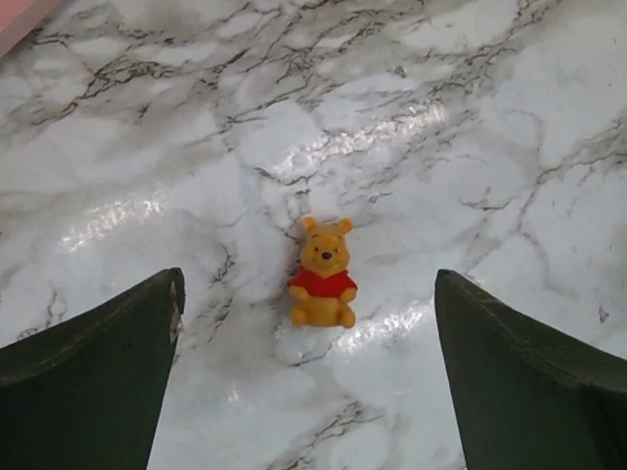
The distance from the camera to the marble table seen at <493, 98> exceeds that to the red shirt seen at <323, 274> by 4.2 centimeters.
From where the picture was taken, the point at <312, 119> is about 25.5 centimeters away.
In camera coordinates, the point at <83, 296> has a depth of 23.3 centimeters.
Along the camera's viewing axis, the point at <346, 356> is 25.9 centimeters out.
The distance between the camera and the point at <501, 13> comes out to 27.8 centimeters.
The point at <554, 124> appears at a camera distance of 28.4 centimeters.
